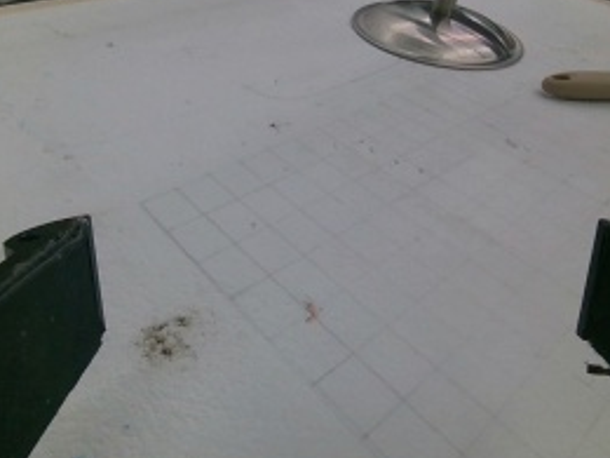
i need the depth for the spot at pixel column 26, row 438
0.069 m
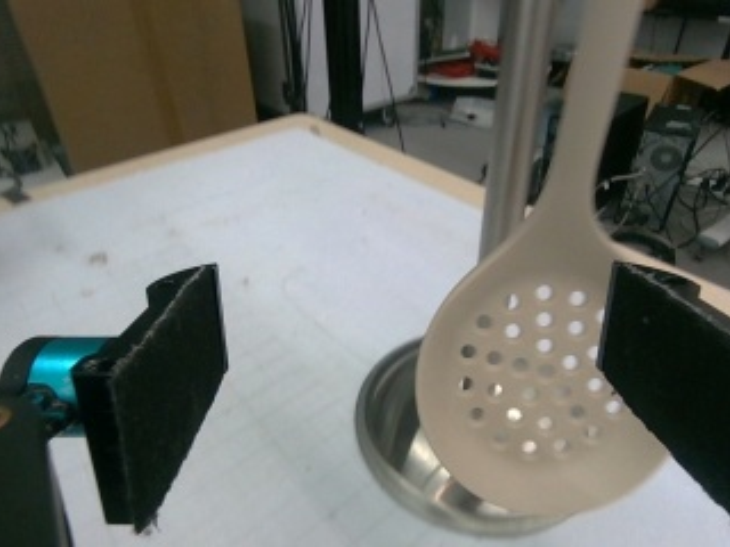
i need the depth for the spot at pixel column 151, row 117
1.877 m
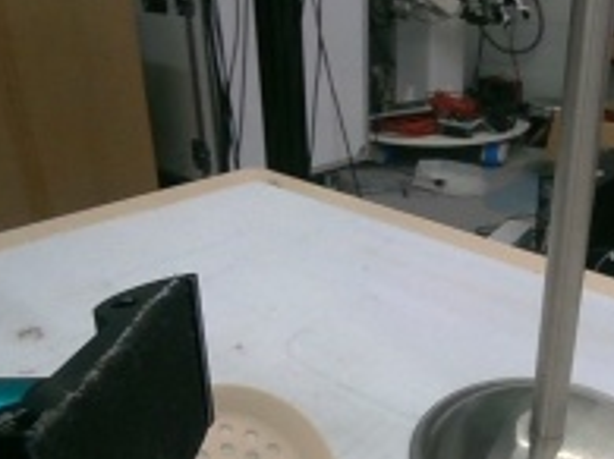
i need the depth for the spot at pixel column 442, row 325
0.493 m
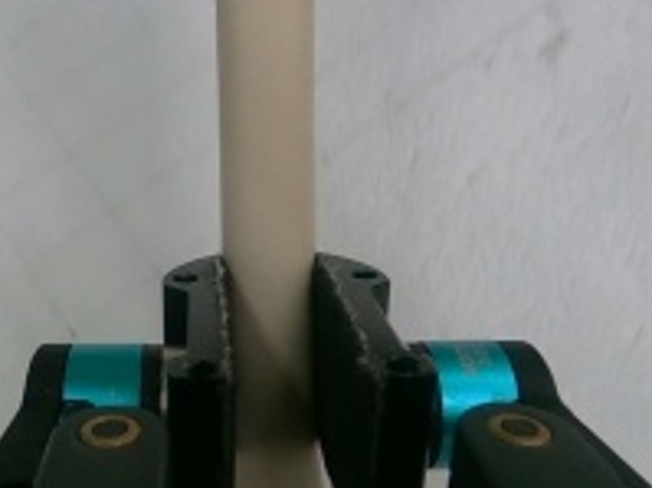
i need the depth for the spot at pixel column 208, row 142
0.173 m
